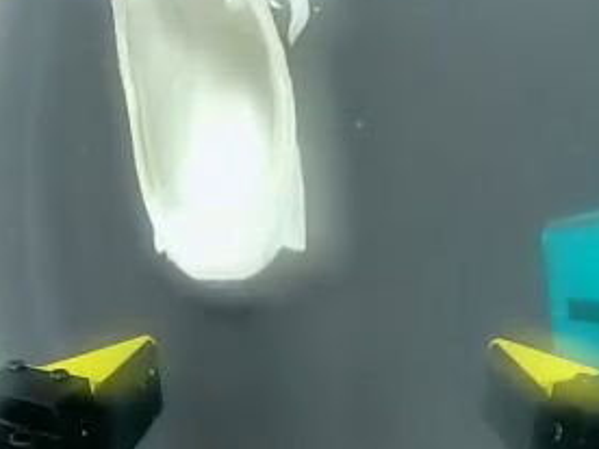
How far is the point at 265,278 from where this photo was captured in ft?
0.925

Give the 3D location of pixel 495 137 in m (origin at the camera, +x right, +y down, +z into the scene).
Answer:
(0.137, -0.059, 0.296)

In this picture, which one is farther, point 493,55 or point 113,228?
point 493,55

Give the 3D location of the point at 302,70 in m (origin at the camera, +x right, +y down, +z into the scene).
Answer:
(0.001, -0.102, 0.293)

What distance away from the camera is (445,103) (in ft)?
0.971

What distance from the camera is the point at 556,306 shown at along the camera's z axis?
27.8 cm

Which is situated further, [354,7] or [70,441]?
[354,7]

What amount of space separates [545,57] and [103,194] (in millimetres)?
340

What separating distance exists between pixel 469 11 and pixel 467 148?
110mm

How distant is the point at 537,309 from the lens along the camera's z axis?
28.9 cm

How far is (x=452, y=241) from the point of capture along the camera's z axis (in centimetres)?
28.9

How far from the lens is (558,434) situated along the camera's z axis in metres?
0.068

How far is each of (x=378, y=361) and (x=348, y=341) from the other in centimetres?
2.4

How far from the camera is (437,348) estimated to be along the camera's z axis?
11.16 inches

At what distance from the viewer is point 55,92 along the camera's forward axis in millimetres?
283

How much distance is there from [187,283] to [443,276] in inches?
6.42
